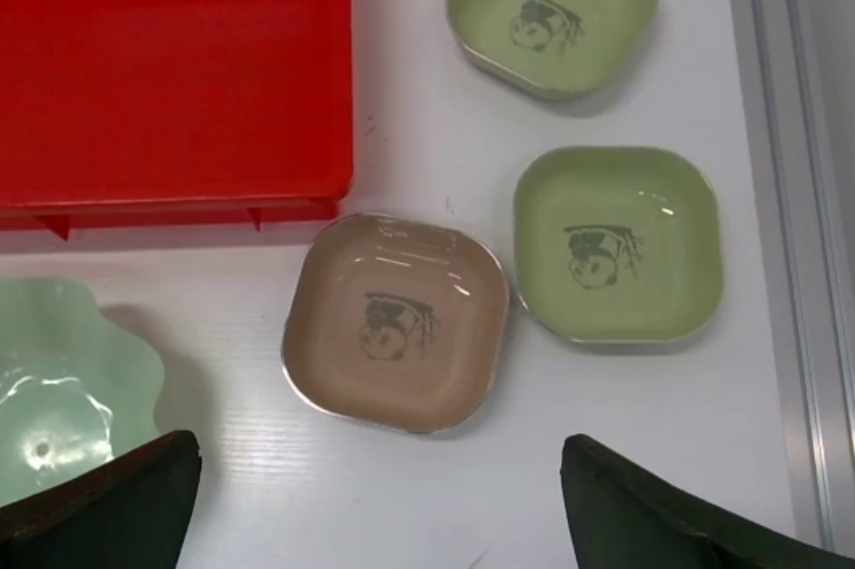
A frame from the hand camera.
- In terms of the image's left and right, which way does the olive green dish seen at <618, 224> go to reach the pale green scalloped dish seen at <8, 390>?
- Left
- What vertical direction in the picture is the olive green dish seen at <618, 224> from the pale green scalloped dish seen at <8, 390>, up or down?
- Up
